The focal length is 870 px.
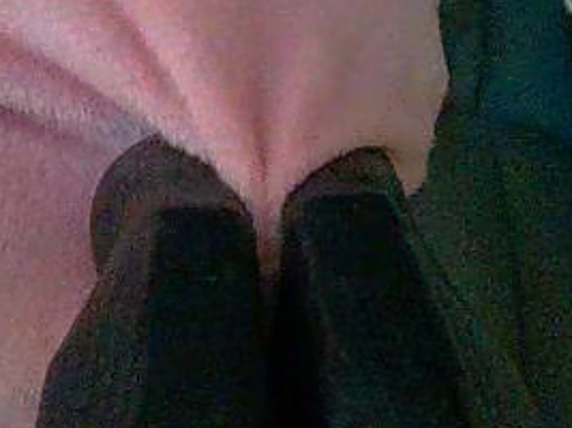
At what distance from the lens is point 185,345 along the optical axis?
2.48 inches

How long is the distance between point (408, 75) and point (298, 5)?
0.01 meters

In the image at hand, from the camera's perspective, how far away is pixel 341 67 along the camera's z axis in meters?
0.10

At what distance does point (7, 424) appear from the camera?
0.09 m

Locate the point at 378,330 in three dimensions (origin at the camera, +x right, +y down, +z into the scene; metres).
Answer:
(0.007, 0.008, 0.066)

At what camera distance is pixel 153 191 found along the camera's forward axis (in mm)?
79

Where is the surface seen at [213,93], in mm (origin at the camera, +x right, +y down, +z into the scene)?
(-8, -12, 87)

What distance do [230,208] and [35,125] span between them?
3.6 centimetres

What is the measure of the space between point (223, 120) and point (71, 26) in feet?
0.08

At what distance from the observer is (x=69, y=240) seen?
0.10 metres

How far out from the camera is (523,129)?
23.9 cm

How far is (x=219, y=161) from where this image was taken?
8.4 cm

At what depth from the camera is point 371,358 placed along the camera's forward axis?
6.4cm

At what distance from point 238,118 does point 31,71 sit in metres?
0.03

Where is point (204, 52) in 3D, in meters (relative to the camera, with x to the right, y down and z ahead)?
(-0.009, -0.017, 0.090)

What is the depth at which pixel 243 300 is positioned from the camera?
68 mm

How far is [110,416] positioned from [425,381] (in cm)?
2.2

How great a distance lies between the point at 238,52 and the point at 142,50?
1.1 cm
